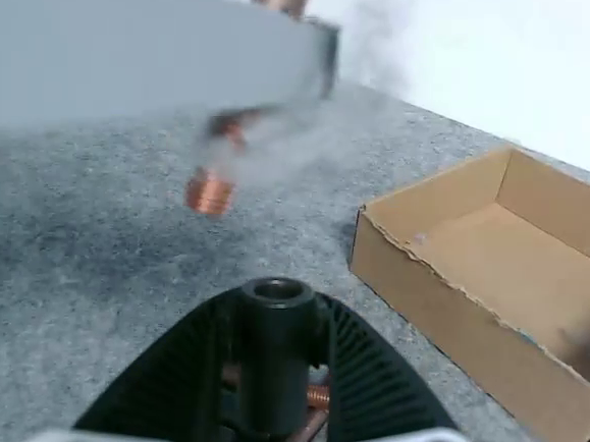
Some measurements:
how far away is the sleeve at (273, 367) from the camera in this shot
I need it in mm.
109 mm
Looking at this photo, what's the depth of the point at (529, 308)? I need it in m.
0.287 m
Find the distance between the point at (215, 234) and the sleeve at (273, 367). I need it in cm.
21.4 cm
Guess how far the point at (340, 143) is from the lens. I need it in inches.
17.2 in
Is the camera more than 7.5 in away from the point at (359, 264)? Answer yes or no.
Yes
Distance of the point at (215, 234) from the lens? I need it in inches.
12.4 in
